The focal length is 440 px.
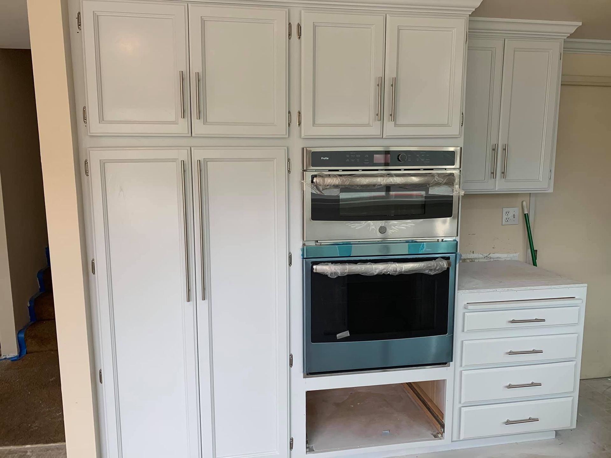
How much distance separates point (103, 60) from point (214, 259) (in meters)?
0.97

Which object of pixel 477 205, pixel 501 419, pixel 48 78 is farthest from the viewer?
pixel 477 205

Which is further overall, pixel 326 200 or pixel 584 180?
pixel 584 180

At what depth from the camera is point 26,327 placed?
11.7ft

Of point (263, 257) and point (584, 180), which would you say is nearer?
point (263, 257)

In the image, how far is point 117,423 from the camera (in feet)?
6.72

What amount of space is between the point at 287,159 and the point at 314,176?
0.15 m

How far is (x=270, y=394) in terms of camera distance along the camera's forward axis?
214 centimetres

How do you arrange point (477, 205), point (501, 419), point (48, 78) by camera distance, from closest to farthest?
point (48, 78), point (501, 419), point (477, 205)

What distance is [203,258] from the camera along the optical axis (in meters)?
1.99

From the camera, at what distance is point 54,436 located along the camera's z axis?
2.49m

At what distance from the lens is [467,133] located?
2480 millimetres

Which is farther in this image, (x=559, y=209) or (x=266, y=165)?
(x=559, y=209)

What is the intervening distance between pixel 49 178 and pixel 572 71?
3.11 metres

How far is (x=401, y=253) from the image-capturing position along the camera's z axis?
6.98 ft

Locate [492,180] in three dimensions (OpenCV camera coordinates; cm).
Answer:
(109, -28, 254)

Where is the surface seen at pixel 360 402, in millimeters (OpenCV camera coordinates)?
(343, 1085, 2729)

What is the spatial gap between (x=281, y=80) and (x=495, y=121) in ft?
4.29

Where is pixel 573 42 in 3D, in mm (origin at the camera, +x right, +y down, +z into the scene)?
(1722, -1199, 2799)

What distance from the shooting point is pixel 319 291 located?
2.08 m

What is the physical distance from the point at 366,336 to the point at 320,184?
31.0 inches

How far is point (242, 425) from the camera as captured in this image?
213cm

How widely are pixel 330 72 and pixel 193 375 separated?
5.06 ft
